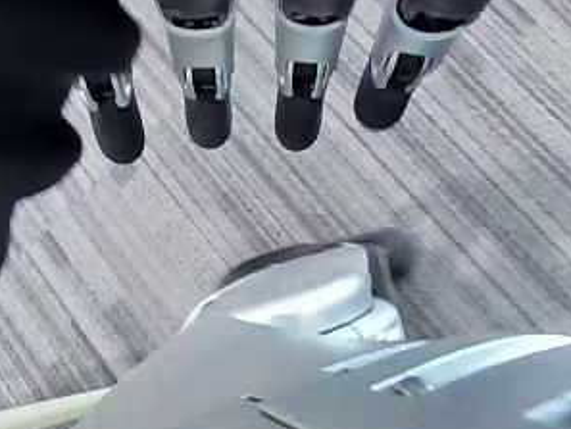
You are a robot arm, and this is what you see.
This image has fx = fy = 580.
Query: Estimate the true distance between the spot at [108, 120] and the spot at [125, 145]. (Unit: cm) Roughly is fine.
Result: 2 centimeters
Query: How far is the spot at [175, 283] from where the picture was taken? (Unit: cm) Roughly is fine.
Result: 63 centimeters
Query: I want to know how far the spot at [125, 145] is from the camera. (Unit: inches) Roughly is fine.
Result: 9 inches
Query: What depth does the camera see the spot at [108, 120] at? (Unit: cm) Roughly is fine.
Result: 21 centimeters
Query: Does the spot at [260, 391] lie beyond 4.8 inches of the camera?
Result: yes
